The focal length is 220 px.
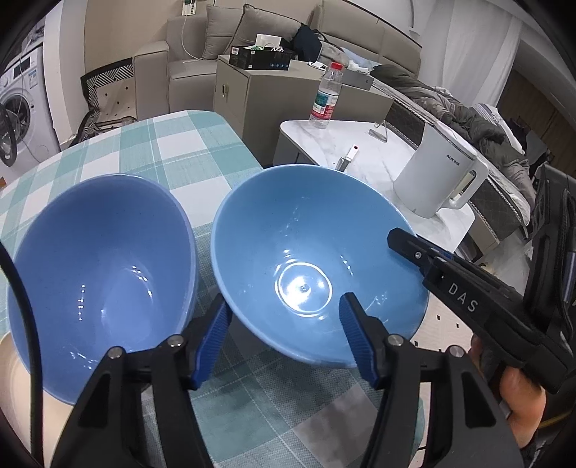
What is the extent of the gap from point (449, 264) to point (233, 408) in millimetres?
189

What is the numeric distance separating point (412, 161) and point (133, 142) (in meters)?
0.61

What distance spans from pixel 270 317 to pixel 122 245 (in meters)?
0.15

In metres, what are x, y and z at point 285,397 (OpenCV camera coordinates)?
(-0.001, 0.135, 0.154)

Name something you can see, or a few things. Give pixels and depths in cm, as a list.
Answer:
- darker blue bowl [101, 259]: 15.1 cm
- checked tablecloth [173, 151]: 30.1 cm
- light blue bowl [306, 259]: 22.0 cm

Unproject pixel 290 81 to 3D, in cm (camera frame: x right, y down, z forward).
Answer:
(1.3, -49.8, 56.9)

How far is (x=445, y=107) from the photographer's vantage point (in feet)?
3.35

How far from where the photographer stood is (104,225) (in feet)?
0.48

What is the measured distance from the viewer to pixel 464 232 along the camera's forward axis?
20.90 inches

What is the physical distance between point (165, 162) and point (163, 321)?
9.51 inches

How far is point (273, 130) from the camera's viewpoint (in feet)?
2.33

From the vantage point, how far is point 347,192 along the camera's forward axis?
0.672 feet

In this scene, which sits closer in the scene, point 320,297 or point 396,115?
point 320,297

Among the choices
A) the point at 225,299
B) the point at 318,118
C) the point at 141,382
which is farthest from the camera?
the point at 318,118

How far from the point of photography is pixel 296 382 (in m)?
0.16

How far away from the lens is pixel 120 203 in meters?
0.14

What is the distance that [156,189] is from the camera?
0.14 meters

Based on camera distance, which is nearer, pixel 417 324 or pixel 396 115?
pixel 417 324
